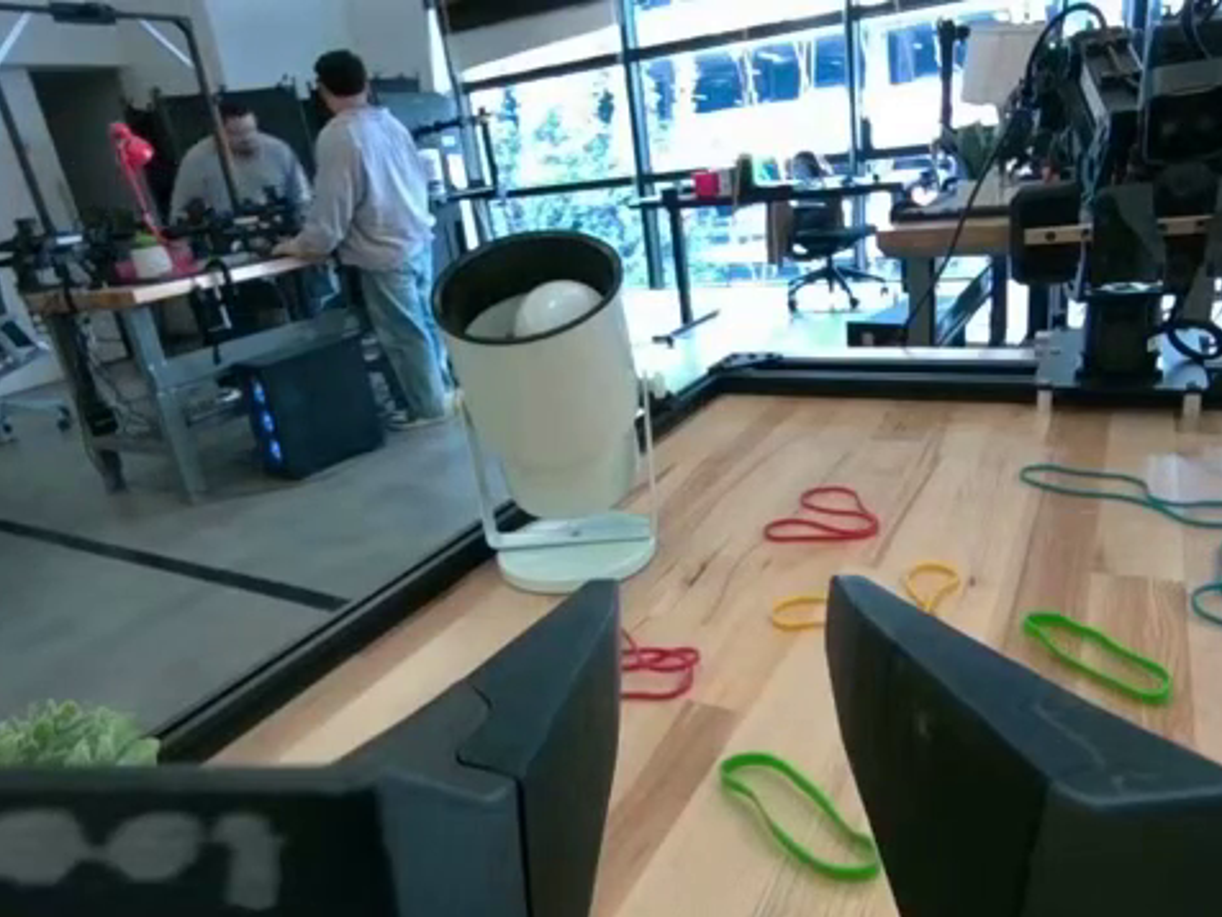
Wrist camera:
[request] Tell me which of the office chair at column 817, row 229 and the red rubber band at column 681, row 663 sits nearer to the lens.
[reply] the red rubber band
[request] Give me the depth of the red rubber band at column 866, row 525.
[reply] 54.3 centimetres
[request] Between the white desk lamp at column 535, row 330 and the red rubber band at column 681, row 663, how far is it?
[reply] 19.6 centimetres
